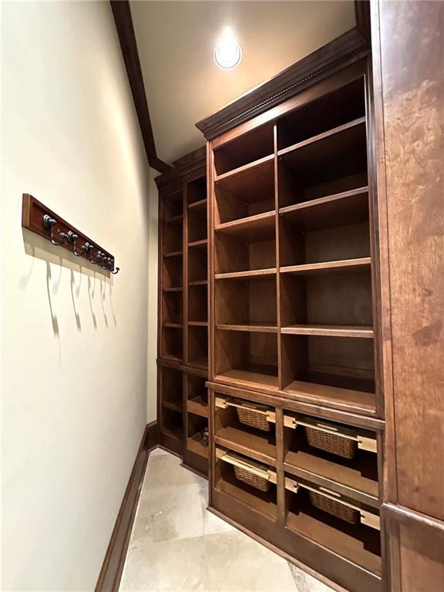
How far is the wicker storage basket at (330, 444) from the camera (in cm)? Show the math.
Edges: (305, 432), (356, 450)
Actual size ≈ 27.1 cm
Apparent size = √((356 − 305)² + (450 − 432)²) = 54 px
Focal length ≈ 240 px
Depth = focal length × actual size / apparent size = 240 × 27.1 / 54 = 120.4 cm
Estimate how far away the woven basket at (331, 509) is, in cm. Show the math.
Edges: (309, 496), (360, 520)
Actual size ≈ 28.6 cm
Apparent size = √((360 − 309)² + (520 − 496)²) = 56 px
Depth = focal length × actual size / apparent size = 240 × 28.6 / 56 = 122.6 cm
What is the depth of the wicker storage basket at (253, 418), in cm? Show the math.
Edges: (236, 413), (271, 424)
Actual size ≈ 21.9 cm
Apparent size = √((271 − 236)² + (424 − 413)²) = 37 px
Depth = focal length × actual size / apparent size = 240 × 21.9 / 37 = 142.1 cm
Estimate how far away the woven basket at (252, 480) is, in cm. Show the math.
Edges: (233, 471), (270, 488)
Actual size ≈ 23.8 cm
Apparent size = √((270 − 233)² + (488 − 471)²) = 41 px
Depth = focal length × actual size / apparent size = 240 × 23.8 / 41 = 139.3 cm
